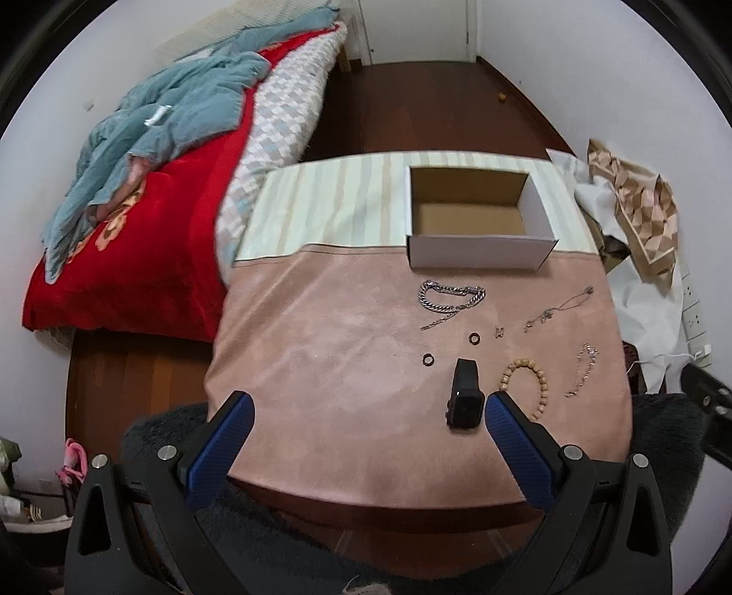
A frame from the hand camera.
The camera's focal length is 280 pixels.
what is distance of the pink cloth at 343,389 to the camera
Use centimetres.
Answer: The depth is 31.3 centimetres.
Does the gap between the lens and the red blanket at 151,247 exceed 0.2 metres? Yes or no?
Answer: yes
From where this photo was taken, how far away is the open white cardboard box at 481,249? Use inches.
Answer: I'd say 12.0 inches.
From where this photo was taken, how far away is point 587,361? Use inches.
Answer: Maybe 10.8 inches.
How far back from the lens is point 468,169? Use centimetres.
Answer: Approximately 32.9 centimetres.
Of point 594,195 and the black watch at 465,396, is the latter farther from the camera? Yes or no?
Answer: no
